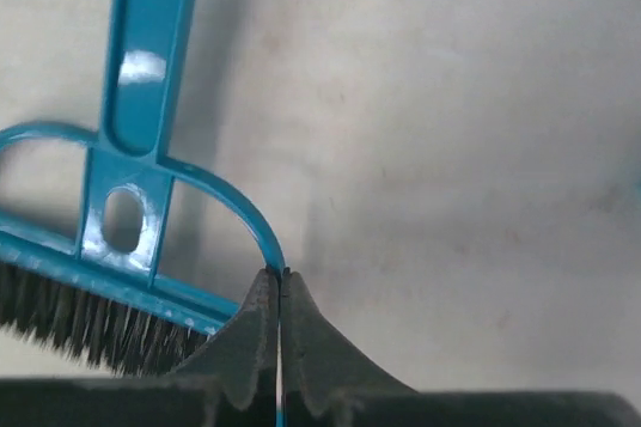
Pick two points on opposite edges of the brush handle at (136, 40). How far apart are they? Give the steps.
Actual size ≈ 1.9 cm
Edge pixels: (109, 37), (186, 48)
Size in the image = √((186 − 109)² + (48 − 37)²) = 78 px
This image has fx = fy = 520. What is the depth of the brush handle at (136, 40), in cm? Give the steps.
Distance from the camera = focal length × actual size / size in the image = 520 × 1.9 / 78 = 12.7 cm
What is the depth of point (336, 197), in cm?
17.3
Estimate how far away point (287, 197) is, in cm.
17.2
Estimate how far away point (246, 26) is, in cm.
15.0
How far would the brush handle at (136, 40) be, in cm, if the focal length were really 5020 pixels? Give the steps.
Distance from the camera = focal length × actual size / size in the image = 5020 × 1.9 / 78 = 122.3 cm
